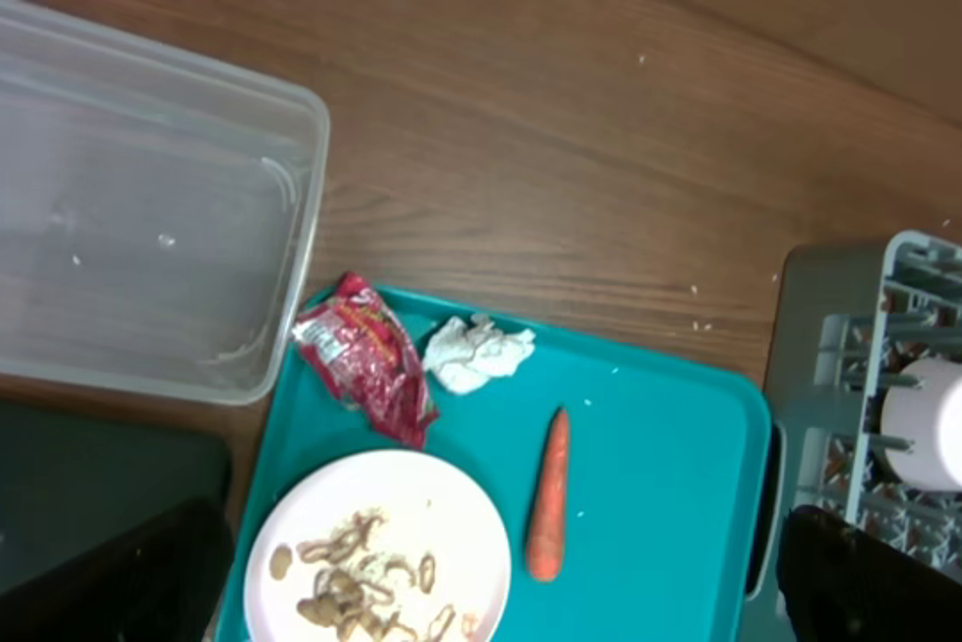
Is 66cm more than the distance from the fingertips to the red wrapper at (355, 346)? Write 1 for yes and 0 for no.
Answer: 1
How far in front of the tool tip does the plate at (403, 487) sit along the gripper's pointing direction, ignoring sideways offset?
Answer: 0.259m
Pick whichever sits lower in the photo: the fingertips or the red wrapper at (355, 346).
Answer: the fingertips
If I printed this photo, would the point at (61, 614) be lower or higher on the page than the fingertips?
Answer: lower
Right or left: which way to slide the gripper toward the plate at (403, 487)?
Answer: left
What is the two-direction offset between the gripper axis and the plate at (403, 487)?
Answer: 0.075m left; 0.225m down
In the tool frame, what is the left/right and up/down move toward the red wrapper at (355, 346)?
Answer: 0.107m left; 0.124m down
